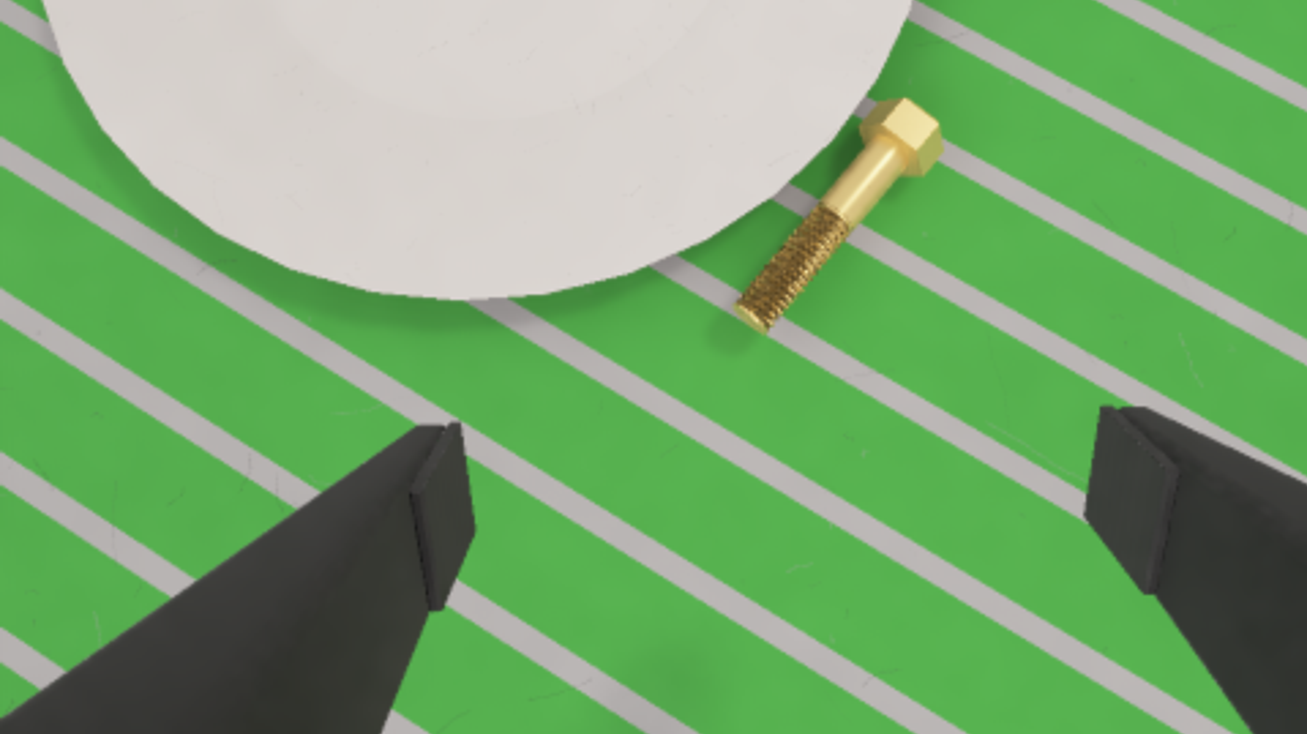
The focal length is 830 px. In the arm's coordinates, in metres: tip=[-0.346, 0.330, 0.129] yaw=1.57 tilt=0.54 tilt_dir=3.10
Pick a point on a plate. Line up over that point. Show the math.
Plate: at (476, 15)
Spot straight below the gripper: (738, 471)
Offset right in the image ≈ -0.069 m
Offset up in the image ≈ 0.126 m
Image right, in the arm's axes = (cos(yaw), sin(yaw)) = (cos(1.57), sin(1.57)) = (0.001, 1.000)
Image up, in the arm's axes = (-sin(yaw), cos(yaw)) = (-1.000, 0.001)
Move = offset right × image right + offset up × image up = -0.069 × (0.001, 1.000) + 0.126 × (-1.000, 0.001) = (-0.126, -0.069) m
New position = tip + move = (-0.346, 0.330) + (-0.126, -0.069) = (-0.472, 0.261) m
Distance to move = √((-0.126)² + (-0.069)²) = 0.144 m
Already lined up (within 0.02 m)? 0.144 ≥ 0.02, so no
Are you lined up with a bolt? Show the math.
Bolt: at (888, 154)
Spot straight below the gripper: (738, 471)
Offset right in the image ≈ 0.040 m
Offset up in the image ≈ 0.079 m
Image right, in the arm's axes = (cos(yaw), sin(yaw)) = (cos(1.57), sin(1.57)) = (0.001, 1.000)
Image up, in the arm's axes = (-sin(yaw), cos(yaw)) = (-1.000, 0.001)
Move = offset right × image right + offset up × image up = 0.040 × (0.001, 1.000) + 0.079 × (-1.000, 0.001) = (-0.079, 0.040) m
New position = tip + move = (-0.346, 0.330) + (-0.079, 0.040) = (-0.425, 0.370) m
Distance to move = √((-0.079)² + 0.040²) = 0.089 m
Lined up (within 0.02 m)? 0.089 ≥ 0.02, so no
